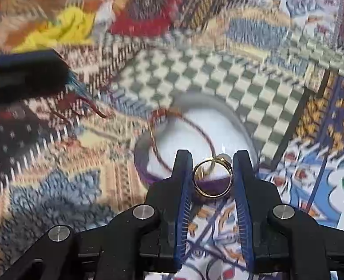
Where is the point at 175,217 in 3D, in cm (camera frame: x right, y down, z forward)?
(0.1, 2.4, 8.1)

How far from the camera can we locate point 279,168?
9.28 inches

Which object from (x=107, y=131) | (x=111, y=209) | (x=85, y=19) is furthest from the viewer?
(x=85, y=19)

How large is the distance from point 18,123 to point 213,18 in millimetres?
414

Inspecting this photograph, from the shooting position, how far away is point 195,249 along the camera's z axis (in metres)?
0.197

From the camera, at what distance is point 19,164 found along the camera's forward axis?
10.28 inches

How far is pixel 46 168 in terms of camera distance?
26.6cm

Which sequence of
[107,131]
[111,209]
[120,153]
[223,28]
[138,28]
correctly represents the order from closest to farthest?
[111,209], [120,153], [107,131], [223,28], [138,28]

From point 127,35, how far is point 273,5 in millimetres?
324

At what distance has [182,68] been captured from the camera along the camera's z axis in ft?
1.009

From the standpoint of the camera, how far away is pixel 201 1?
1.786 ft

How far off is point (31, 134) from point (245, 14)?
0.413 m

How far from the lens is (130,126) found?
0.278 meters

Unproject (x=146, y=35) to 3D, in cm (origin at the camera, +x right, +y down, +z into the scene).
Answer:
(-5.9, -22.1, 55.7)

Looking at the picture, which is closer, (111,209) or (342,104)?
(111,209)

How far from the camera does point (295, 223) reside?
7.1cm

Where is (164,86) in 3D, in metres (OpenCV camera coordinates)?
(-0.009, -0.060, 0.305)

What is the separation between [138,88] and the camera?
0.309 m

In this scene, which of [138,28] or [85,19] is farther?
[85,19]

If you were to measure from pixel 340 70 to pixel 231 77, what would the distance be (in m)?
0.149

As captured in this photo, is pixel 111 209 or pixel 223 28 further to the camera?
pixel 223 28

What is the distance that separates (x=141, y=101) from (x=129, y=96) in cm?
1.7

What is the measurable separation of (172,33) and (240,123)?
1.214 feet
